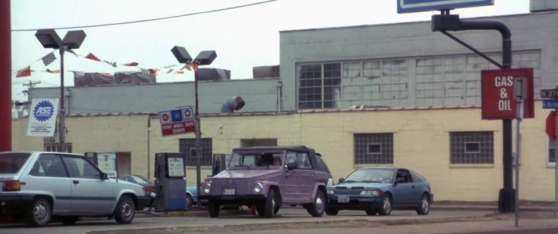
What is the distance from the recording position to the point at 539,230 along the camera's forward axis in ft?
56.9

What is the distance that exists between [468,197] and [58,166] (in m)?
21.1

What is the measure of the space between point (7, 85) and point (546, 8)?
1221 inches

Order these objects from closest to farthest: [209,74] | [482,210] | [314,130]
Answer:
[482,210] < [314,130] < [209,74]

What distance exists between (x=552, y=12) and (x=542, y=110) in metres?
8.07

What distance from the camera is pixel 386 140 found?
35344 millimetres

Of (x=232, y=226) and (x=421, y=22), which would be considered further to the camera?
(x=421, y=22)

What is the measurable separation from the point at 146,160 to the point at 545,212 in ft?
61.4

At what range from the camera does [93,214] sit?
16.6 meters

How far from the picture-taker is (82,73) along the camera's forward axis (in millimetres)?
46656

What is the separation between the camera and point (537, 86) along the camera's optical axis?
39438mm

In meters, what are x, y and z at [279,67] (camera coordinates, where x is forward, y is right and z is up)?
(45.28, 0.05, 2.68)

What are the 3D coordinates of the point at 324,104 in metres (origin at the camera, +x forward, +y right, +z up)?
(43.09, 2.32, 0.62)

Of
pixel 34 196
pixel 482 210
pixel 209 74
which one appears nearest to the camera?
pixel 34 196

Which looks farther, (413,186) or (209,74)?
(209,74)

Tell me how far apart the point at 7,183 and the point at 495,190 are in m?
22.6

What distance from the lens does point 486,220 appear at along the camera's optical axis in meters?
20.3

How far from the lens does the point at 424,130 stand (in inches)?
1358

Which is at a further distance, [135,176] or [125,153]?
[125,153]

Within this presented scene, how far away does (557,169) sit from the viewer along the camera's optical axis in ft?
75.3

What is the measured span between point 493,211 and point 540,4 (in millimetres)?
17259

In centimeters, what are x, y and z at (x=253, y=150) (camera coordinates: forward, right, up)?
(2077, -62, -81)

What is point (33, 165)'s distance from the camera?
15273 millimetres
